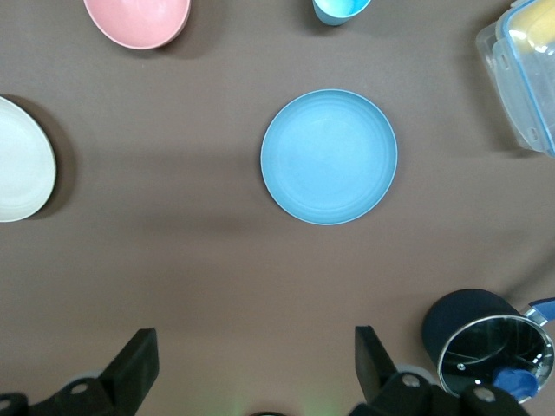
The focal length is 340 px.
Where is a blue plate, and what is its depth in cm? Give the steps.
Pixel: (328, 156)
Opposite edges: (261, 157), (396, 157)
Span in pixels = 396 - 261 = 135 px
Real span ~ 20.2 cm
Distance = focal length * real span / span in pixels = 340 * 20.2 / 135 = 50.9 cm
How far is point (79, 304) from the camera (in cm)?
59.5
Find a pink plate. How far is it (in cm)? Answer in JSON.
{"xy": [135, 23], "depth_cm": 46.0}
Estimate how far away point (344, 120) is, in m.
0.498
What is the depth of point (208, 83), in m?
0.493
